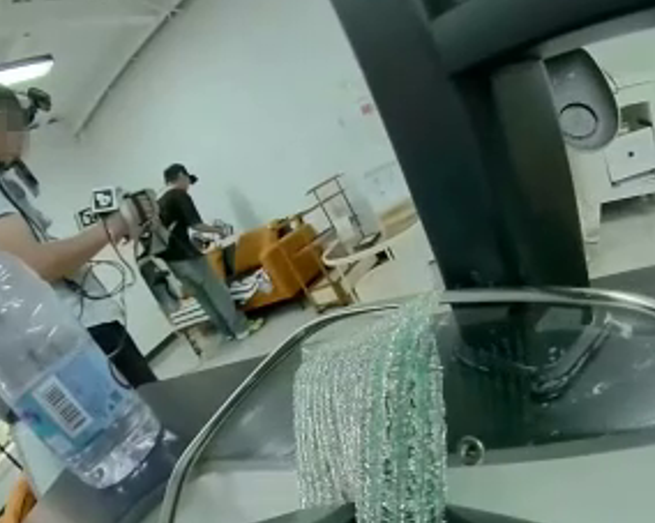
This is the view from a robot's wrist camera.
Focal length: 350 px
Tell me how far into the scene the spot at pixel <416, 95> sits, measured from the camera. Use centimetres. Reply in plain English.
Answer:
The spot at pixel <416, 95> appears at a camera distance of 9.9 cm.
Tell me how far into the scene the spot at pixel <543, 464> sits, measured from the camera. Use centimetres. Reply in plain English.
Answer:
The spot at pixel <543, 464> appears at a camera distance of 8.8 cm.
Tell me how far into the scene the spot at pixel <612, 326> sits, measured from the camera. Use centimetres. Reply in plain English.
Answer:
The spot at pixel <612, 326> appears at a camera distance of 10.5 cm.
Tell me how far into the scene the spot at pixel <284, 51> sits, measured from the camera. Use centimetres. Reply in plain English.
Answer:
The spot at pixel <284, 51> appears at a camera distance of 252.4 cm.
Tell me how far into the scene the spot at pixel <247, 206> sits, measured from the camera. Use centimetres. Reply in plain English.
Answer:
The spot at pixel <247, 206> appears at a camera distance of 315.7 cm.
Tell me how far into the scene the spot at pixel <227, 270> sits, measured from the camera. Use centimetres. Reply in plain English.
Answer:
The spot at pixel <227, 270> appears at a camera distance of 304.6 cm.
